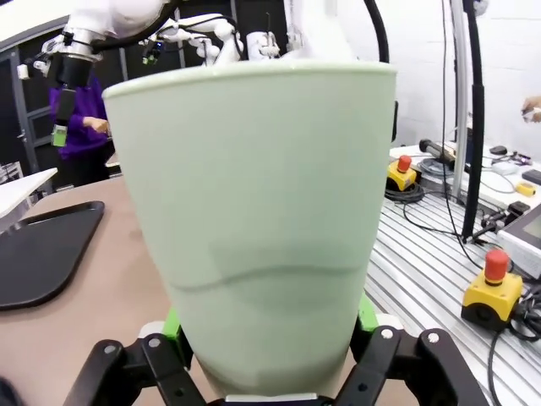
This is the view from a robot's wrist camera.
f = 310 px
- 3D dist the surface at 216,49 to the surface at 300,235 (m): 2.443
- depth to the surface at 225,389 (m): 0.108
- distance from camera to the surface at 79,394 (m): 0.065
- Euclidean distance the surface at 225,389 to the surface at 84,44 (m): 0.579
- the surface at 476,238 camera distance (m): 0.548
